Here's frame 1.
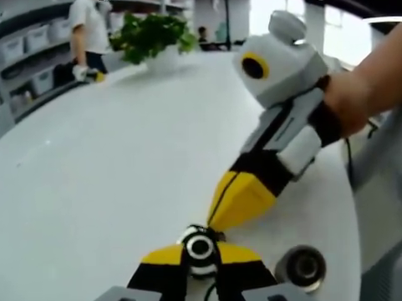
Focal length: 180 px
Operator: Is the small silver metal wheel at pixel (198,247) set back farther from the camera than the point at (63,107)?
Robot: No
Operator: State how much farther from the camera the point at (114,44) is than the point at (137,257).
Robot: ~46.0 cm
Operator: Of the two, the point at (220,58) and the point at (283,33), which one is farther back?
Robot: The point at (220,58)
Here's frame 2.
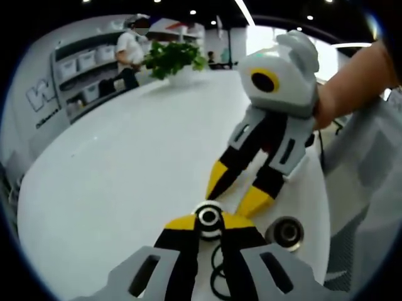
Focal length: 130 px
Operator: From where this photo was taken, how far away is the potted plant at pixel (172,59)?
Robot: ~53.5 cm
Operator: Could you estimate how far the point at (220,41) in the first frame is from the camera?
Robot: ~180.8 cm
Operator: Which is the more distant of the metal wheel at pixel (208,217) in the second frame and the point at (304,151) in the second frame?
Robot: The metal wheel at pixel (208,217) in the second frame
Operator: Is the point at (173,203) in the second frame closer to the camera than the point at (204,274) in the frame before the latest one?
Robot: No
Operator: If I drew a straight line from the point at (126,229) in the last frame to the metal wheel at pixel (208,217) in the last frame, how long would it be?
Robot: ~10.5 cm
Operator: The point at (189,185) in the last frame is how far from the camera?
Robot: ~17.7 cm
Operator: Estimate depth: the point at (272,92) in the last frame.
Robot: ~9.5 cm
